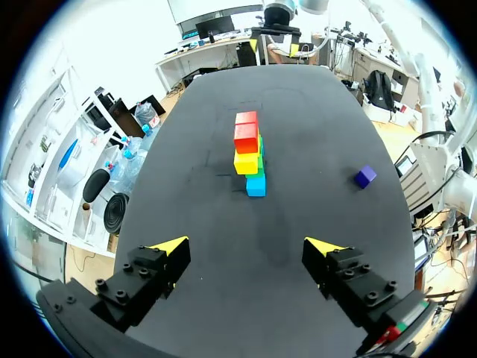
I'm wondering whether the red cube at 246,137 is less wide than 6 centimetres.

yes

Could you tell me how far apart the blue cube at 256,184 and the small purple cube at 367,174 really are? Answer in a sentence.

Going straight from the blue cube at 256,184 to the small purple cube at 367,174 covers 22 centimetres.

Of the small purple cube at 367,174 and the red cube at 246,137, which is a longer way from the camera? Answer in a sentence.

Of the small purple cube at 367,174 and the red cube at 246,137, the one farther from the camera is the small purple cube.

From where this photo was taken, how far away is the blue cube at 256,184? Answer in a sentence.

Relative to the camera, the blue cube at 256,184 sits at a depth of 26 centimetres.

